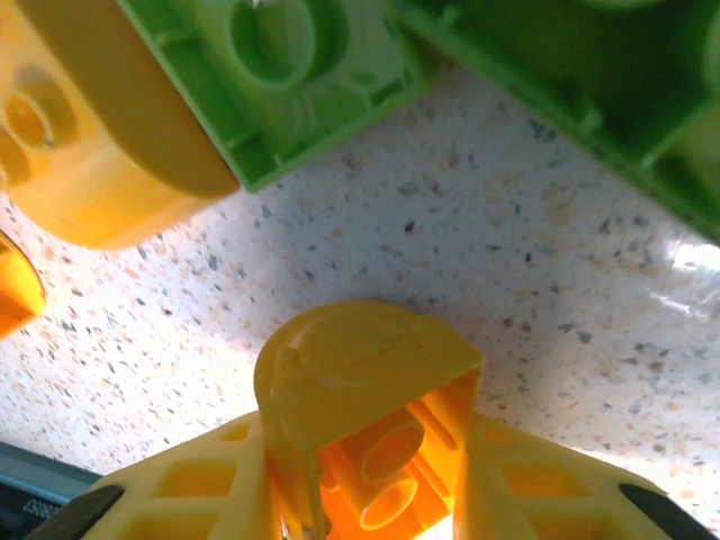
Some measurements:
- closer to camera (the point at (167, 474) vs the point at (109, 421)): point at (167, 474)
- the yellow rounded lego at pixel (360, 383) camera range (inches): 2.8
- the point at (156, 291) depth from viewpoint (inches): 4.3
